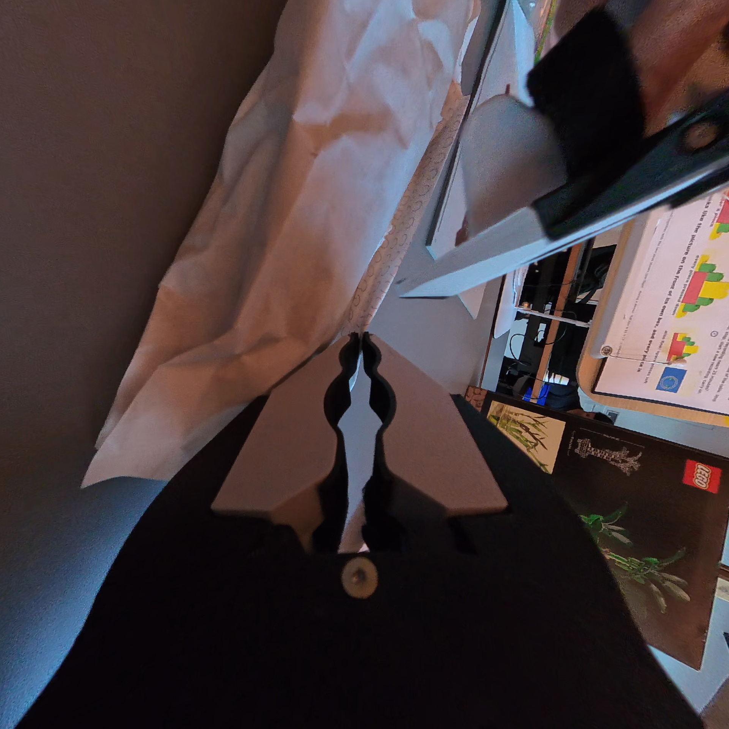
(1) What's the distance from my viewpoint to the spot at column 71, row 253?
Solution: About 6.9 centimeters
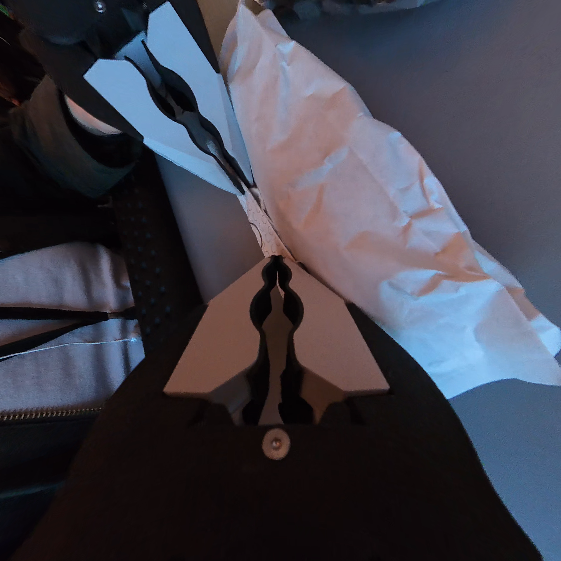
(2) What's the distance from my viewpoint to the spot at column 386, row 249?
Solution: About 8.6 centimeters
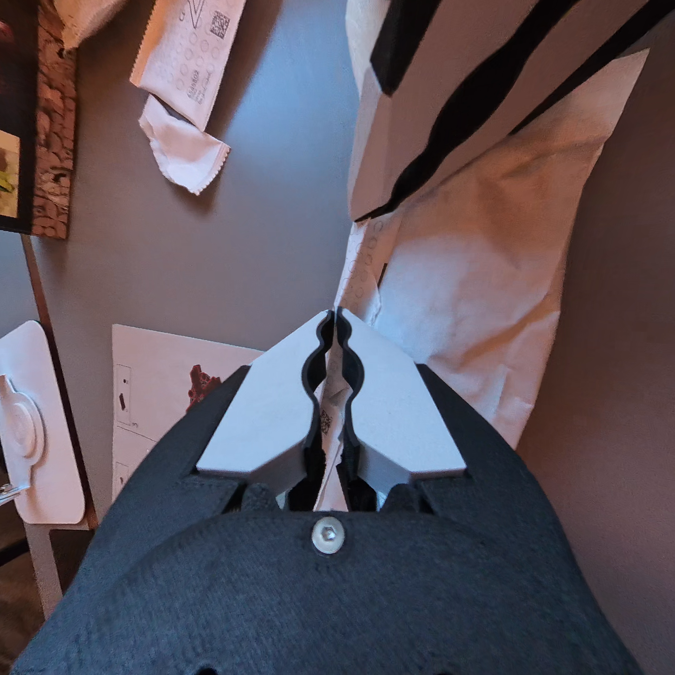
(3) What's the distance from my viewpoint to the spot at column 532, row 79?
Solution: About 8.7 centimeters
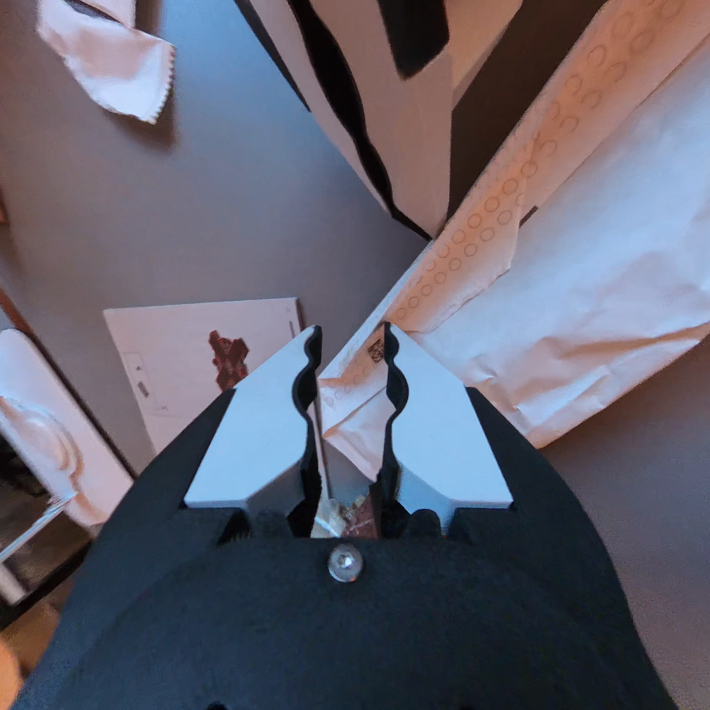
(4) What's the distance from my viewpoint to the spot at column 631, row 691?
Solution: About 4.0 centimeters
